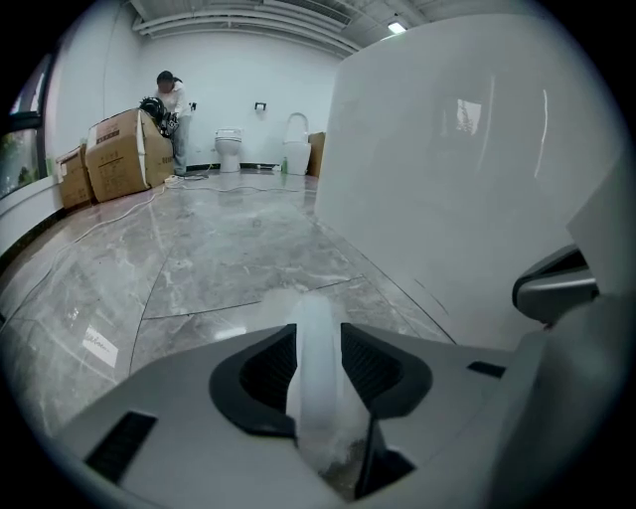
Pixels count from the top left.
* **camera depth of the toilet at pixel [230, 150]:** 145.7 cm
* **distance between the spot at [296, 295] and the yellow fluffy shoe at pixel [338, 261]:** yellow fluffy shoe not found
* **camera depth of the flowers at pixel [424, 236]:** no flowers in view
